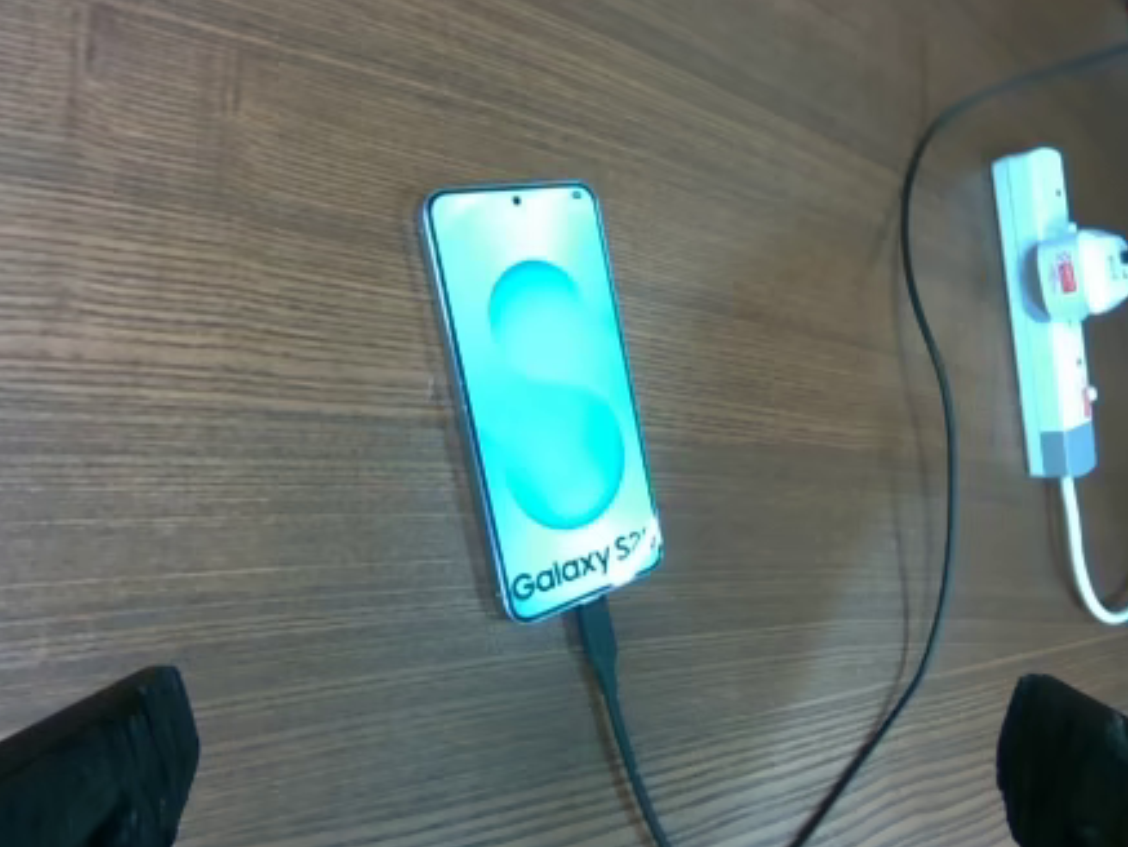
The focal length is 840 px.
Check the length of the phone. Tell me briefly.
146 mm end to end.
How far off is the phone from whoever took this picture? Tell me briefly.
Depth: 283 mm.
